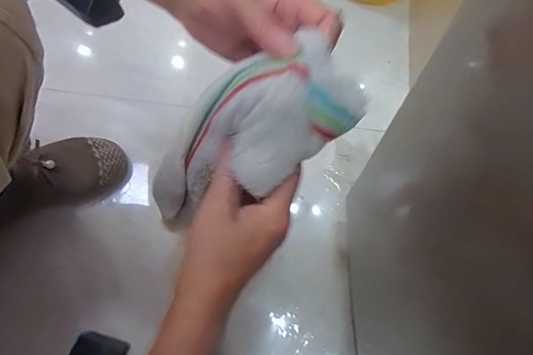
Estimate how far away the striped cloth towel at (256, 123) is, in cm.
28.9
